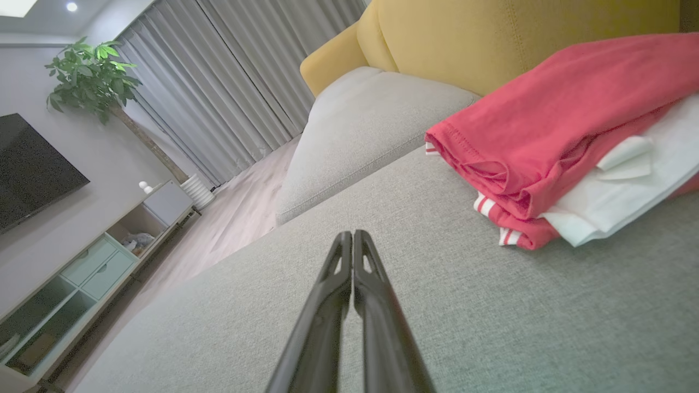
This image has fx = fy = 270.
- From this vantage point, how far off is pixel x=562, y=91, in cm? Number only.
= 19.4
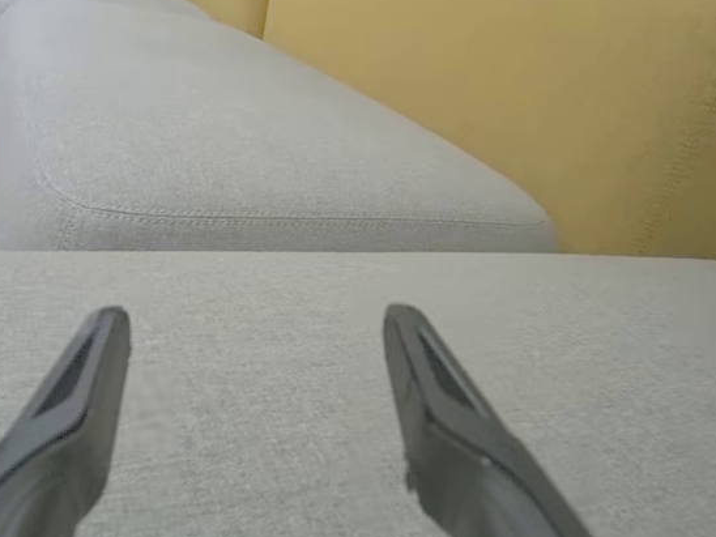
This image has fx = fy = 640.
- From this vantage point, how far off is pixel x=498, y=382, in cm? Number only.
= 27.9
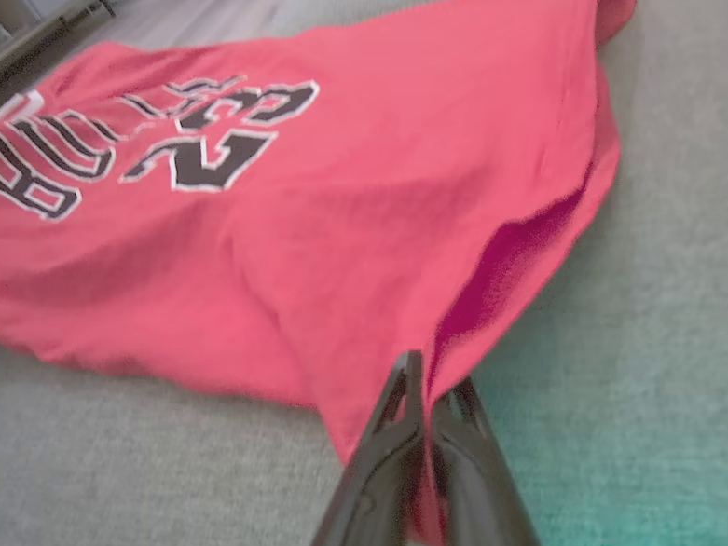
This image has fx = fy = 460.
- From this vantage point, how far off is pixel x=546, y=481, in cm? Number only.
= 8.8
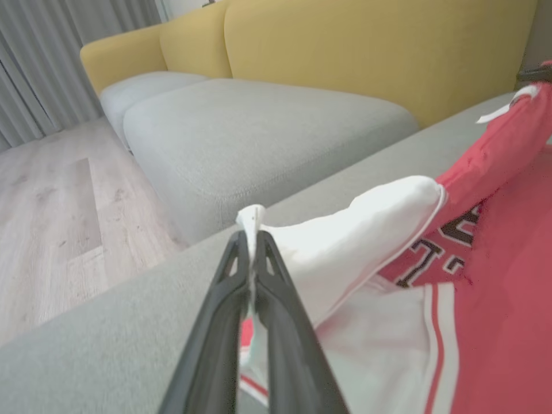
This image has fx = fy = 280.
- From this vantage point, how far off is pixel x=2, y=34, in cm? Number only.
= 222.6
